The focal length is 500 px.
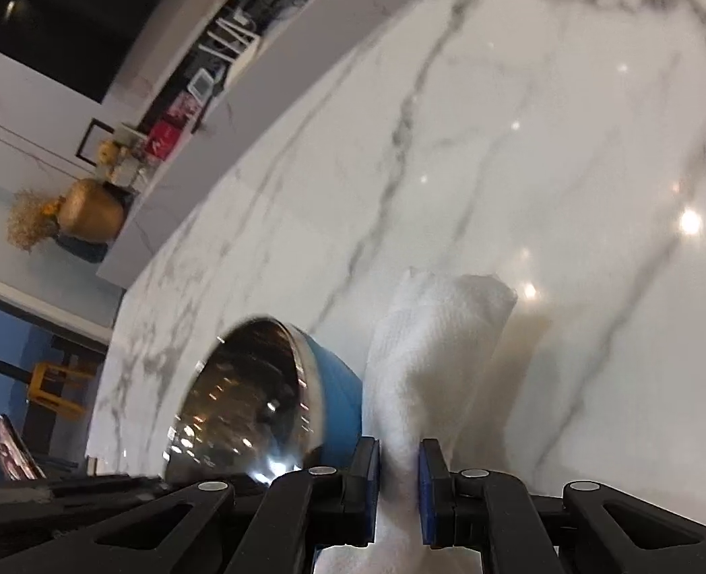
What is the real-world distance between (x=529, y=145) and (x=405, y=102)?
0.140 metres

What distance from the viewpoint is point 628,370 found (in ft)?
0.481

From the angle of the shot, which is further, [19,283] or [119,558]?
[19,283]

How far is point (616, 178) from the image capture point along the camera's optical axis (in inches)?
7.13

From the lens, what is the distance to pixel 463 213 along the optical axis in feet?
0.807

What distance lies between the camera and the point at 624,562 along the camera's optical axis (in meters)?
0.054

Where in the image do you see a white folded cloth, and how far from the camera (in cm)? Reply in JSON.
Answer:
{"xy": [438, 341], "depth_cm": 14.0}

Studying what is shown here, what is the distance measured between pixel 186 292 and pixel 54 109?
1901 mm

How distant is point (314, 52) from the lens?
4.546ft

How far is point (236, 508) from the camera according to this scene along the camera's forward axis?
8.8cm

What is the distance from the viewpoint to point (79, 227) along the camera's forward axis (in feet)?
7.136

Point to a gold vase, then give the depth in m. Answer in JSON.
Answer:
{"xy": [88, 209], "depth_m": 2.151}

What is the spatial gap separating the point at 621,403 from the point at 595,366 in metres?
0.018

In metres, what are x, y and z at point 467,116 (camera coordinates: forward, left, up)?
(0.278, -0.065, 0.101)

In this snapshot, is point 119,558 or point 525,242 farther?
point 525,242

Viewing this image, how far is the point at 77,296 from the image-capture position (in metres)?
2.473

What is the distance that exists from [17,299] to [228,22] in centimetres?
178.2

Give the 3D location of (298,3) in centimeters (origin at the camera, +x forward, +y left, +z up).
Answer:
(135.3, 18.1, 86.2)

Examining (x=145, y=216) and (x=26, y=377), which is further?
(x=26, y=377)
